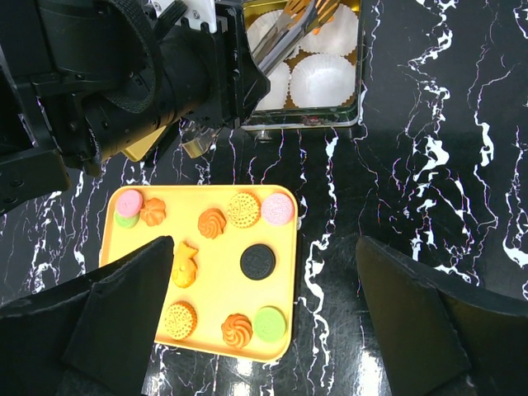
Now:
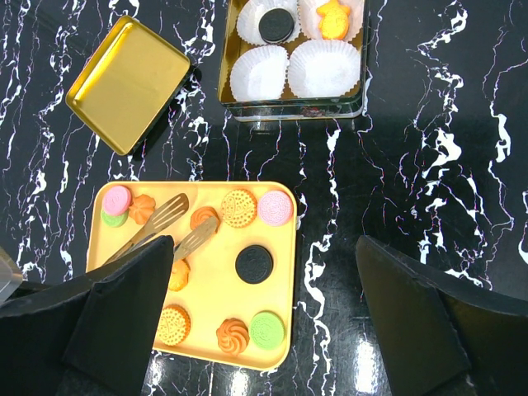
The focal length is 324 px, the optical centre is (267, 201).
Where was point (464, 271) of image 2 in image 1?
[453, 267]
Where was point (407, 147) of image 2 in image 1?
[400, 153]
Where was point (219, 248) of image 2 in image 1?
[225, 248]
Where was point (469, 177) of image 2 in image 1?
[457, 180]
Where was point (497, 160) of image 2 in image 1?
[482, 164]
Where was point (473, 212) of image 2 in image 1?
[460, 212]
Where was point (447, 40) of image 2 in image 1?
[435, 57]
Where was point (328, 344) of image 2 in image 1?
[327, 337]
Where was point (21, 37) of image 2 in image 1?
hidden
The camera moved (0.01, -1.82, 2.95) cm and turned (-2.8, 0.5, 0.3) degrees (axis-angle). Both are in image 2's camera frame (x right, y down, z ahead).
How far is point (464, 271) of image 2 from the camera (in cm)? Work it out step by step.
Same point in image 1: (453, 267)
Lens distortion: small
Without the rotation = (453, 267) rotated by (2.8, -0.5, -0.3) degrees = (448, 249)
Parallax in y = 249 − 271 = -22 px
Pixels from centre = 249 − 201 = 48 px
Depth = (focal length × move down − pixels from centre × move ahead) ÷ parallax = (324 × (-1.82) − 48 × 2.95) ÷ (-22) = (-589.68 − 141.6) ÷ (-22) = -731.28 ÷ (-22) = 33.2 cm
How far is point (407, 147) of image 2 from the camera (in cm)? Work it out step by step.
Same point in image 1: (400, 153)
Lens distortion: small
Without the rotation = (400, 153) rotated by (2.8, -0.5, -0.3) degrees = (398, 136)
Parallax in y = 136 − 147 = -11 px
Pixels from centre = 136 − 201 = -65 px
Depth = (focal length × move down − pixels from centre × move ahead) ÷ parallax = (324 × (-1.82) − (-65) × 2.95) ÷ (-11) = (-589.68 − (-191.75)) ÷ (-11) = -397.93 ÷ (-11) = 36.2 cm
